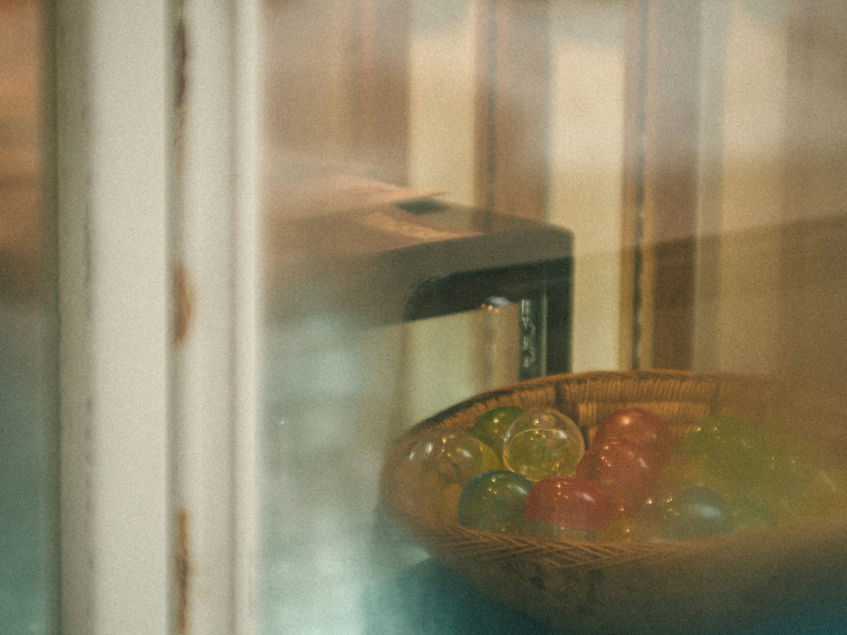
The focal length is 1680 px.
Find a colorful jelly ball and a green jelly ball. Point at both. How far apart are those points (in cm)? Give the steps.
Colorful jelly ball: at (441, 472), depth ≈ 87.5 cm
Green jelly ball: at (731, 450), depth ≈ 97.8 cm
Offset across the image ≈ 16.5 cm
Depth offset = 97.8 - 87.5 = 10.3 cm
Straight-line distance = √(offset across the image² + depth offset²) = √(16.5² + 10.3²) = 19.5 cm
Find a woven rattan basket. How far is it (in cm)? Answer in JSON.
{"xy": [683, 564], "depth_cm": 81.6}
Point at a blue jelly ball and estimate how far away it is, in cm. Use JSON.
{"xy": [495, 503], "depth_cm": 88.2}
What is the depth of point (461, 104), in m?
0.895
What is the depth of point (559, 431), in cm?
96.2
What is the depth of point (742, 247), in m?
1.108
